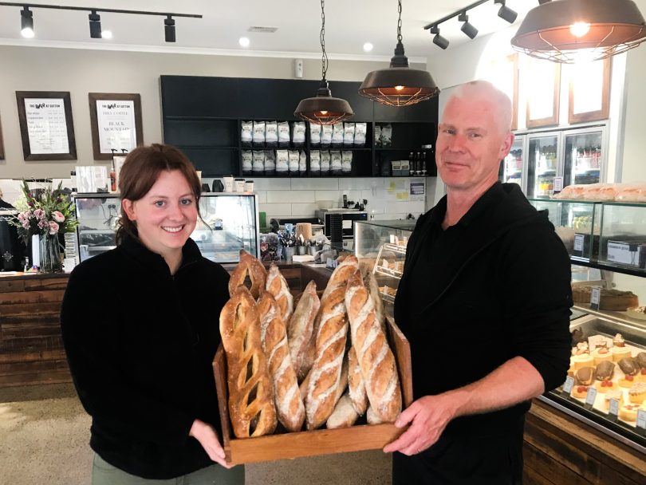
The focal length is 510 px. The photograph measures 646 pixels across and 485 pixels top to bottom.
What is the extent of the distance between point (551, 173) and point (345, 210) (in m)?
2.64

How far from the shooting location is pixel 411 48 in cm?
652

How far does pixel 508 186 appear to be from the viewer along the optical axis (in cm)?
130

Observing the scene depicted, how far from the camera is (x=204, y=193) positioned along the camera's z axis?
4410 mm

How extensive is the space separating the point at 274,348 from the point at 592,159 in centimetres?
446

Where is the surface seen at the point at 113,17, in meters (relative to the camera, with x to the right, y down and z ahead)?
(-2.03, -2.17, 4.91)

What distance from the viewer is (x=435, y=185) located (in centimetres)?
732

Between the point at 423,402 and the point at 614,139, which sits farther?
the point at 614,139

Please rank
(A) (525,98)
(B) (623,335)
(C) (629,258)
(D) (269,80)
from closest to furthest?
(C) (629,258) → (B) (623,335) → (A) (525,98) → (D) (269,80)

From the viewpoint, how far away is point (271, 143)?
6.40 metres

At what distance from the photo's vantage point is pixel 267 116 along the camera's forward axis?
6363 mm

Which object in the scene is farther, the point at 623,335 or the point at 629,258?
the point at 623,335

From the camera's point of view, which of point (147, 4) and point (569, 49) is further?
point (147, 4)

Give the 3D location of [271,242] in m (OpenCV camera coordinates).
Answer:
(-0.47, 0.00, 4.68)

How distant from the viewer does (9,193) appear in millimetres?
5465

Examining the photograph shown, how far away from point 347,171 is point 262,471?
464 cm

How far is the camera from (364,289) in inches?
39.4

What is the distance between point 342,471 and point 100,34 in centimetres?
423

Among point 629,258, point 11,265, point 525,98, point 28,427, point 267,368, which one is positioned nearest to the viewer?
point 267,368

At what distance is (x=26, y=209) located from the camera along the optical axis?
388 cm

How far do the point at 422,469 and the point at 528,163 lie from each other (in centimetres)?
444

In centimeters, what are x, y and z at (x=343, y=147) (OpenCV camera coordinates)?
(27, -125, 670)

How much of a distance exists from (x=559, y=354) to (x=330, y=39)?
5.55m
